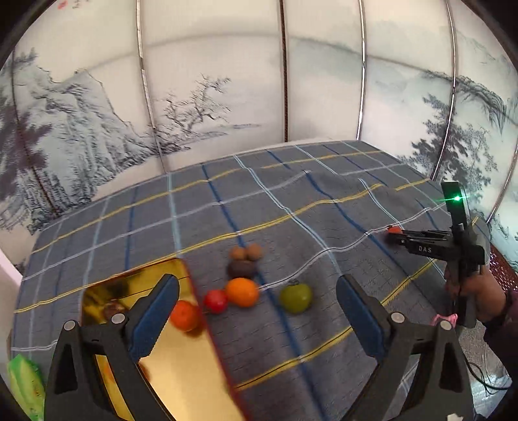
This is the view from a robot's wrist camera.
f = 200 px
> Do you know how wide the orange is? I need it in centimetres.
4.1
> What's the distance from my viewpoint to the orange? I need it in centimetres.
22.3
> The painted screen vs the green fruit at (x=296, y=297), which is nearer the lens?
green fruit
